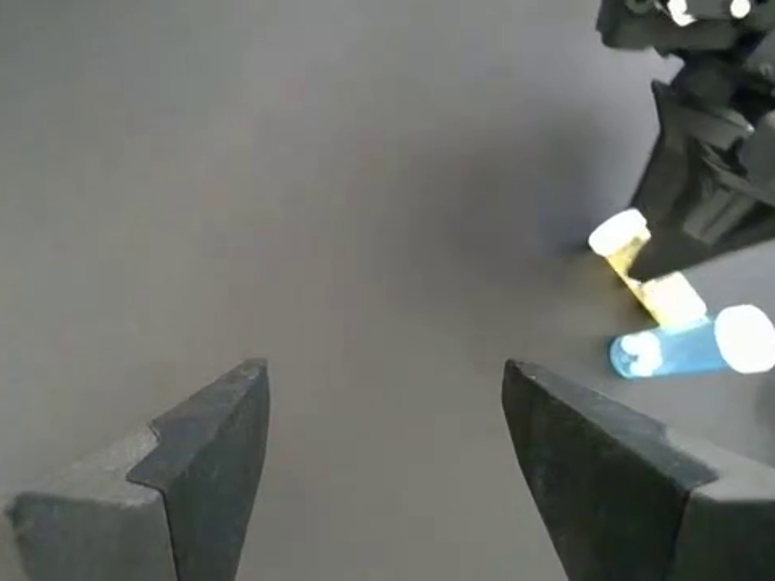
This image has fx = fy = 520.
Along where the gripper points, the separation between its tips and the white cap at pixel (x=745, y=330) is 97mm.
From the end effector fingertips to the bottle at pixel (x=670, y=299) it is 222mm.
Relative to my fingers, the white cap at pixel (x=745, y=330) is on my right.
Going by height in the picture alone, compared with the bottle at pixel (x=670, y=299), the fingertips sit lower.
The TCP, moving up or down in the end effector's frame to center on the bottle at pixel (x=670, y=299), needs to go 36mm down.
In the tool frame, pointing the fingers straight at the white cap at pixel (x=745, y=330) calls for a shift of 156mm right and 30mm down.
